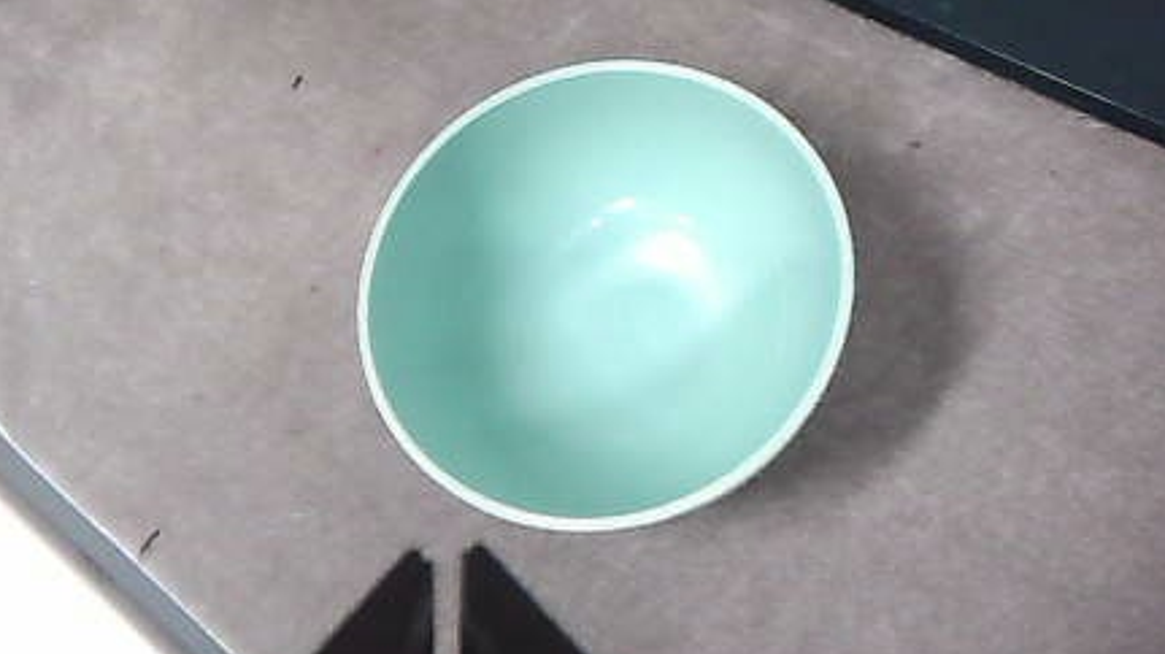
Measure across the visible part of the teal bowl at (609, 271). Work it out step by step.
True span ≈ 11.7 cm
Opposite edges: (357, 318), (853, 273)
Apparent span = sqrt((853 - 357)^2 + (318 - 273)^2) = 498 px
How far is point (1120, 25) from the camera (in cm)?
32.0
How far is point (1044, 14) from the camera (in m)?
0.328
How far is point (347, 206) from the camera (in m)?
0.389
